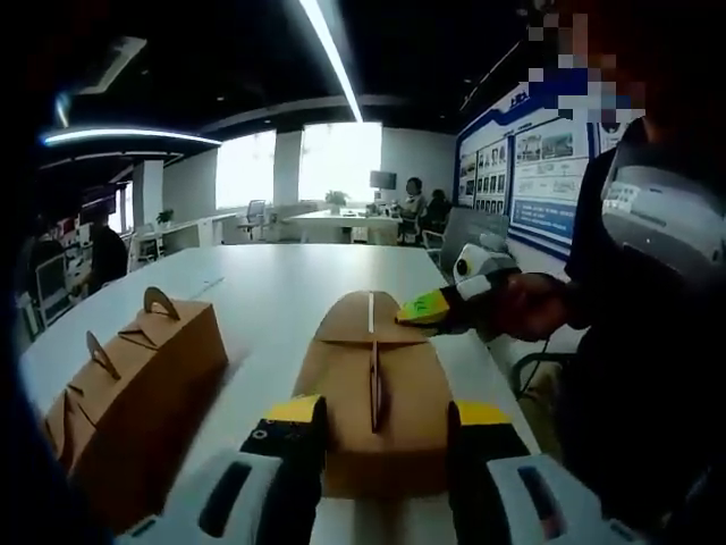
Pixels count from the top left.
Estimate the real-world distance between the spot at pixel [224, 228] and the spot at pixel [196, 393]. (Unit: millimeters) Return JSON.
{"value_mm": 4883}
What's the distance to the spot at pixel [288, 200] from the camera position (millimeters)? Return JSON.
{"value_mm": 4037}
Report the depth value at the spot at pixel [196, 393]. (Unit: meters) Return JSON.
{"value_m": 0.18}
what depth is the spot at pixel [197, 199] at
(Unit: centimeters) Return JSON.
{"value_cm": 366}
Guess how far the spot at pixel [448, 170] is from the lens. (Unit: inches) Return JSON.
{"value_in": 148}
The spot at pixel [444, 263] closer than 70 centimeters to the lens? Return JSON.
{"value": false}
